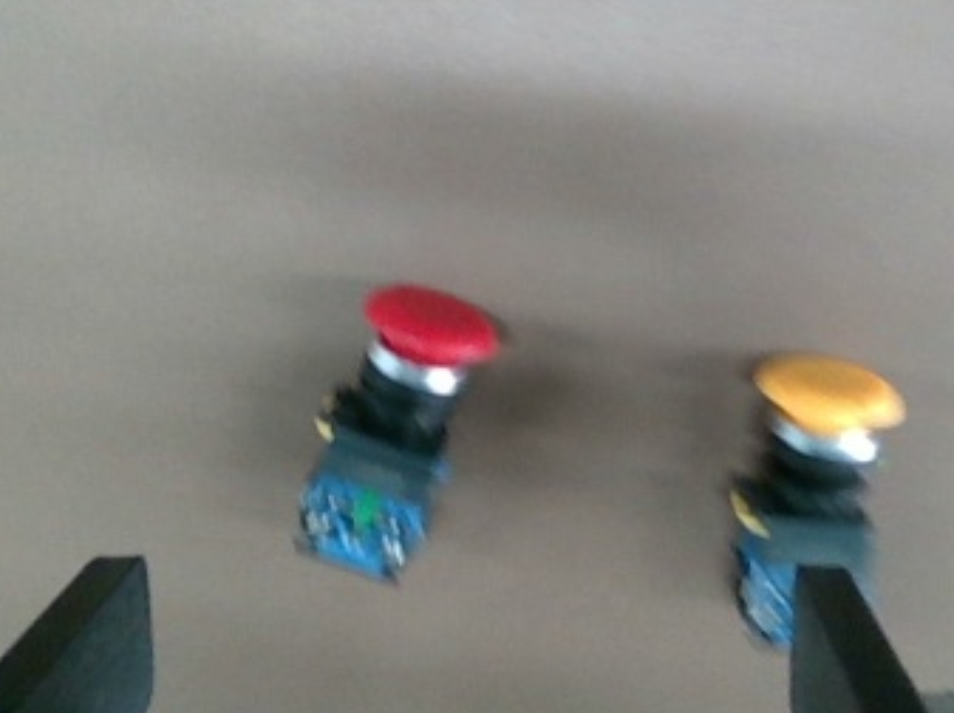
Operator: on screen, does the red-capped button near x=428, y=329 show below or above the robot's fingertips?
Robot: above
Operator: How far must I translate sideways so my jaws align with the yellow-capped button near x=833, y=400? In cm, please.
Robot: right 9.2 centimeters
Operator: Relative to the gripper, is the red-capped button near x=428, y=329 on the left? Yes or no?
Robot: yes
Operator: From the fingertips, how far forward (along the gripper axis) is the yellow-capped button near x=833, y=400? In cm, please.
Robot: 14.5 centimeters
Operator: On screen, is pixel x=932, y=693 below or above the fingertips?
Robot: below
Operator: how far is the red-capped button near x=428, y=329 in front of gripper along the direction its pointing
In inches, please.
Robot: 5.6 inches
